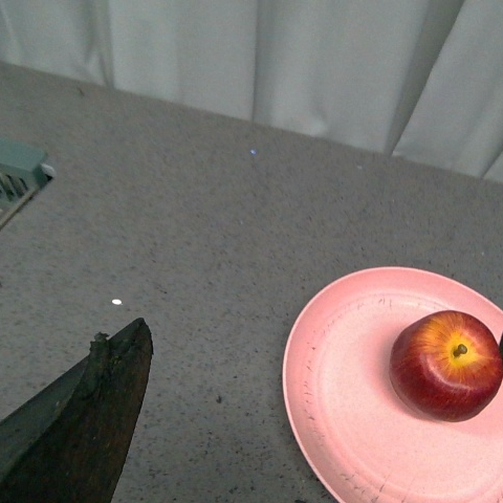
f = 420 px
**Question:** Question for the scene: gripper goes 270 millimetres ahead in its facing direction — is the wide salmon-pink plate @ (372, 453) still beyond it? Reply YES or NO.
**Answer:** NO

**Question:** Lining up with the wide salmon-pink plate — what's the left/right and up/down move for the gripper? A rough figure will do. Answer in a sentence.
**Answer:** Getting the TCP in line with the wide salmon-pink plate takes 57 millimetres to the right and 214 millimetres down.

